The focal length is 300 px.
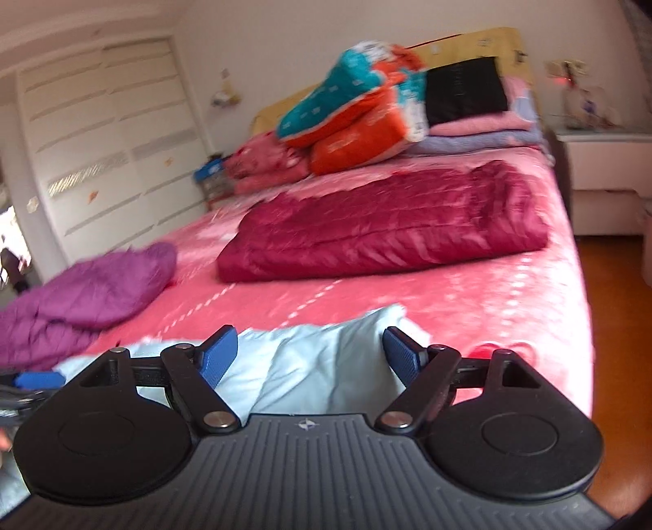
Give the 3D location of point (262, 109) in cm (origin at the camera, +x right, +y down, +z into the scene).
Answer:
(-41.3, -119.1, 212.1)

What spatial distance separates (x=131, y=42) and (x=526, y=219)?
3351 millimetres

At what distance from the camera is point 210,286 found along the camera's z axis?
0.53 meters

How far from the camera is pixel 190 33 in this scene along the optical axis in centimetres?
212.4

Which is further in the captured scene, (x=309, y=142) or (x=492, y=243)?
(x=309, y=142)

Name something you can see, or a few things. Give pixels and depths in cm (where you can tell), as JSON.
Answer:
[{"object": "bed", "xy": [509, 293], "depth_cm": 26.8}, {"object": "nightstand", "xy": [602, 175]}, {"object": "white wardrobe", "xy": [110, 138], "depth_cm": 200.3}]

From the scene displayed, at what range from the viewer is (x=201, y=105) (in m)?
2.55

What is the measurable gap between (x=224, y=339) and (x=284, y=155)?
150.2 centimetres

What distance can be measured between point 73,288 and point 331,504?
602 millimetres

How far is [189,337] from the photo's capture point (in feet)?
1.27

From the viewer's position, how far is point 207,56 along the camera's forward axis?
2183 millimetres

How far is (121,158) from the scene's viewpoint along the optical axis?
210.5cm

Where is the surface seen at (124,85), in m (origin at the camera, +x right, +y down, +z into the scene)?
(-1.751, -1.620, 2.016)

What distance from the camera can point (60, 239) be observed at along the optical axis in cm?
173.9

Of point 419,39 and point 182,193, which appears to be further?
point 182,193

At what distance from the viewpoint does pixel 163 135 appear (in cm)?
239.7

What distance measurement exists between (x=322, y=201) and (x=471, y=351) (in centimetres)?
40.4

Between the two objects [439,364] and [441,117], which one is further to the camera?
[441,117]
